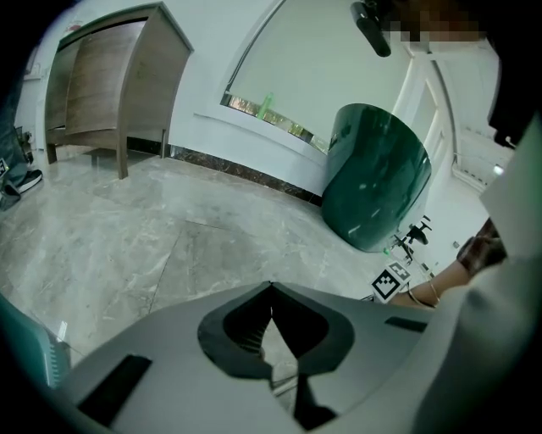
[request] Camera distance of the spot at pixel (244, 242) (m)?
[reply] 0.425 m.
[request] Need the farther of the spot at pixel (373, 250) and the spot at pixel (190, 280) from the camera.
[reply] The spot at pixel (373, 250).
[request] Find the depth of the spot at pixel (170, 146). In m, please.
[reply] 0.714 m.
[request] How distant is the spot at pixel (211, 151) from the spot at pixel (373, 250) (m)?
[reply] 1.404 m.
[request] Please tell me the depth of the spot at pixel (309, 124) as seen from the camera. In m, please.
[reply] 0.929 m.
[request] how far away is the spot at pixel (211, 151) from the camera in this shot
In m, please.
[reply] 0.807 m.
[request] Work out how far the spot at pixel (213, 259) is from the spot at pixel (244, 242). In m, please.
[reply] 0.126 m.
